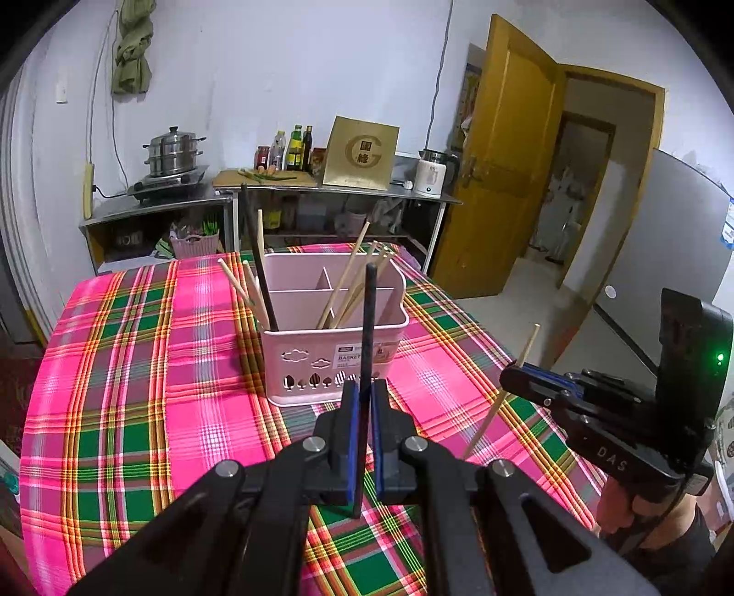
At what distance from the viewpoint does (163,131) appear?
0.941m

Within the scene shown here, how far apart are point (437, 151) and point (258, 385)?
129.3 cm

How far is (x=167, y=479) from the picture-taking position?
0.192m

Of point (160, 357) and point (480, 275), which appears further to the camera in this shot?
point (480, 275)

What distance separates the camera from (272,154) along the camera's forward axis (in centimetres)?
125.0

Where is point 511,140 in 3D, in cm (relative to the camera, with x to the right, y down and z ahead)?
(87.7, -103.4, 126.2)

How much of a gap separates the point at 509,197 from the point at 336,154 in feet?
3.885

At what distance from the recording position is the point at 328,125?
1.273 meters

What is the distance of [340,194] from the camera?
4.707ft

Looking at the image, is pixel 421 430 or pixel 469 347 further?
pixel 469 347

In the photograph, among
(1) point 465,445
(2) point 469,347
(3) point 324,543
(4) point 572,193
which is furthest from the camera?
(4) point 572,193

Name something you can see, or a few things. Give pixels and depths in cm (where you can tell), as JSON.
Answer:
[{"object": "metal counter", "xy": [322, 188], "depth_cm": 106.0}, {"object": "kettle", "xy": [431, 174], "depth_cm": 119.4}, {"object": "plaid-covered table", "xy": [138, 390], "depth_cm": 25.7}, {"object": "yellow door", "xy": [505, 161], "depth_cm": 134.5}, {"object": "black chopstick", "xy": [367, 321]}, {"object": "pink utensil basket", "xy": [321, 353], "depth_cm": 26.7}]

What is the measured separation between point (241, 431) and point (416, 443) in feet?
0.807

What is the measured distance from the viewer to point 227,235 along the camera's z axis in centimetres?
105.1

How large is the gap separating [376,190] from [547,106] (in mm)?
1391

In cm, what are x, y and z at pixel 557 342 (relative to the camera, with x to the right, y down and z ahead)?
(145.8, 20.4, 174.5)

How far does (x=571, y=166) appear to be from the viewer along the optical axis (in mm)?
2549

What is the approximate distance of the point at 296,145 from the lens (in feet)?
4.100
